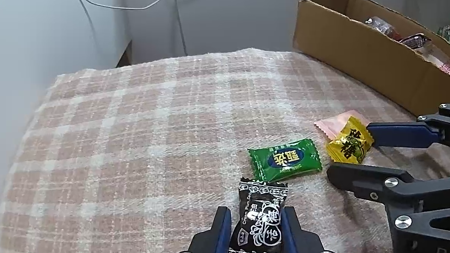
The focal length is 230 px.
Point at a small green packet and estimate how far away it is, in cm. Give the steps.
Position in the image: (299, 157)
Endpoints: (282, 144), (288, 177)
Apparent size = √((288 - 282)² + (177 - 144)²) = 34 px
Actual size ≈ 2.2 cm
Distance from the camera = focal length × actual size / apparent size = 230 × 2.2 / 34 = 14.9 cm
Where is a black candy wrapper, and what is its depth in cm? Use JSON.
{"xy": [255, 244], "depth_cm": 11.2}
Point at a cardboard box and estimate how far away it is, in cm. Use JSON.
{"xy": [330, 33], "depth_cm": 20.4}
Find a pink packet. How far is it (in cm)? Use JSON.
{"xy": [332, 125], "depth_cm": 17.2}
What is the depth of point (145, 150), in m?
0.15
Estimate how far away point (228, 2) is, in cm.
51.5
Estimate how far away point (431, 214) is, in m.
0.07
